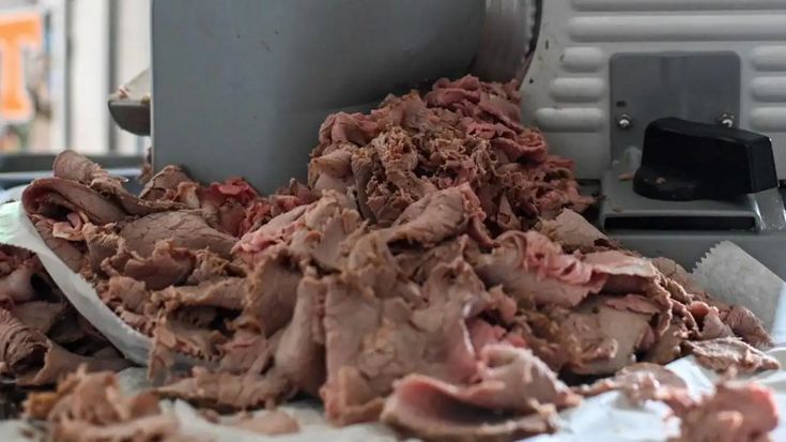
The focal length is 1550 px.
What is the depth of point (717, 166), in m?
0.883
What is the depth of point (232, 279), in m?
0.759
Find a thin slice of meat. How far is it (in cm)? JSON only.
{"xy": [397, 339], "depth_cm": 68.7}
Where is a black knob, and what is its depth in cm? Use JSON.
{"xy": [703, 162], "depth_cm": 88.8}
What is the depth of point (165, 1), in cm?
88.1
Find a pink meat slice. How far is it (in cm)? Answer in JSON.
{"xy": [538, 271], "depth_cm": 74.8}
